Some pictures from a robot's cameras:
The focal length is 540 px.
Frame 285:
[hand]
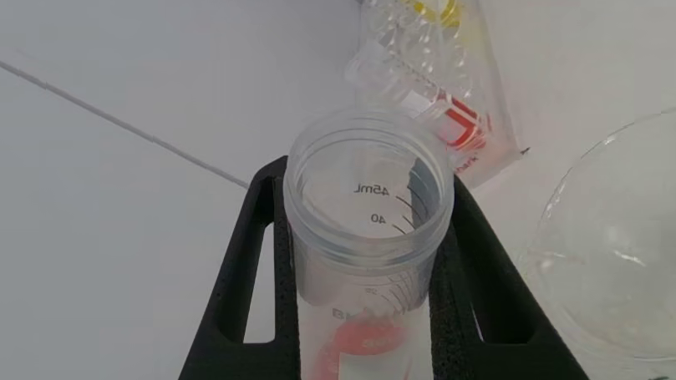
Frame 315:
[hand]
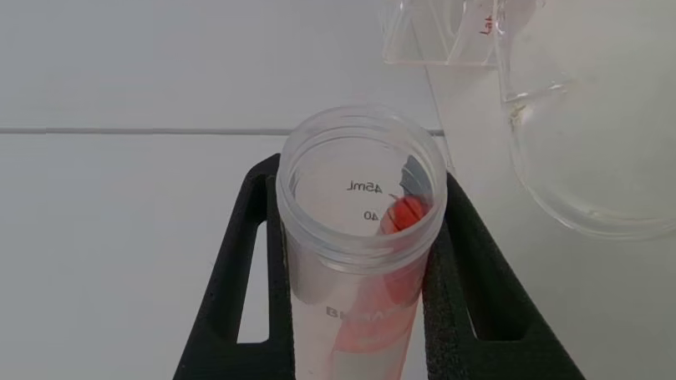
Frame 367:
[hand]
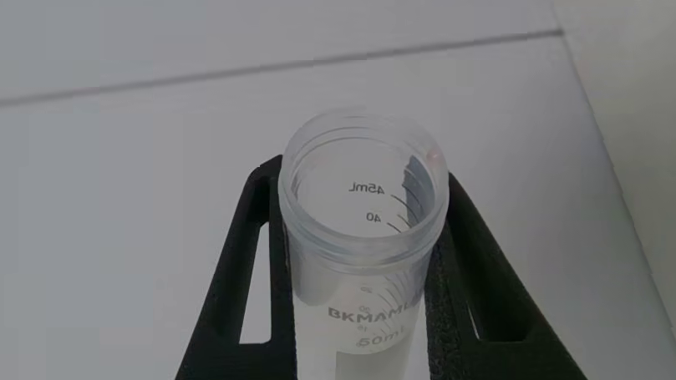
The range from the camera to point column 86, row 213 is 13.5 inches.
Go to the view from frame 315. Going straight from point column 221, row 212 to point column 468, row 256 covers 11.0 inches.
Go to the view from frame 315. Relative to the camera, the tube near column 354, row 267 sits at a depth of 4.0 inches.
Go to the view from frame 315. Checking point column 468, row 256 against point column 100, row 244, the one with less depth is point column 468, row 256.
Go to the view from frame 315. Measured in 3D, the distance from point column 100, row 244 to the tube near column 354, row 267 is 11.0 inches.
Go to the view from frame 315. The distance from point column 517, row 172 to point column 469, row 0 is 4.2 inches.
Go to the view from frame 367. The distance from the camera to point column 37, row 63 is 15.1 inches.
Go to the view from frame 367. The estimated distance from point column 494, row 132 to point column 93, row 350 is 11.4 inches.
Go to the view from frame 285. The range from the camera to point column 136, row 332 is 12.7 inches.
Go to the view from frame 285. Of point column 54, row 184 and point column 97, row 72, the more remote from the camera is point column 97, row 72.
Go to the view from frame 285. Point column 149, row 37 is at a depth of 17.9 inches.
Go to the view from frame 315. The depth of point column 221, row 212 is 14.2 inches.
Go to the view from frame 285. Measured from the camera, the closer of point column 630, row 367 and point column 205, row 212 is point column 630, row 367.
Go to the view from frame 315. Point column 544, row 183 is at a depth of 11.8 inches.
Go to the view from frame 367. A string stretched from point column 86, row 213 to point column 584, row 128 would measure 13.2 inches.
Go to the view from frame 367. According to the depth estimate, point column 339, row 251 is 3.9 inches from the camera.
